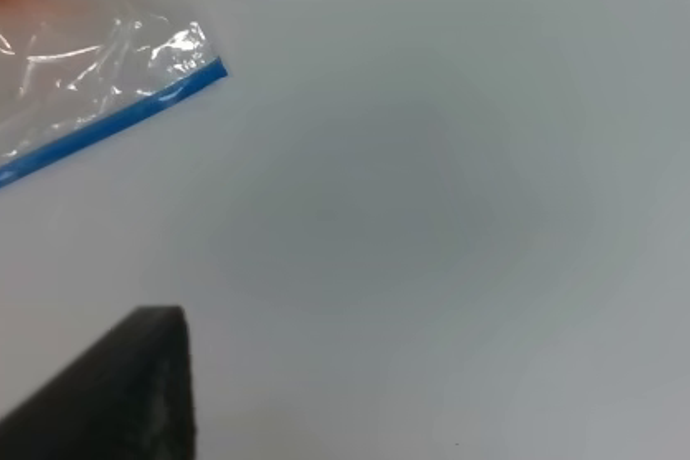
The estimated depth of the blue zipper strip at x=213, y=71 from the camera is 495 mm.
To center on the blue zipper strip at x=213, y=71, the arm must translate left.
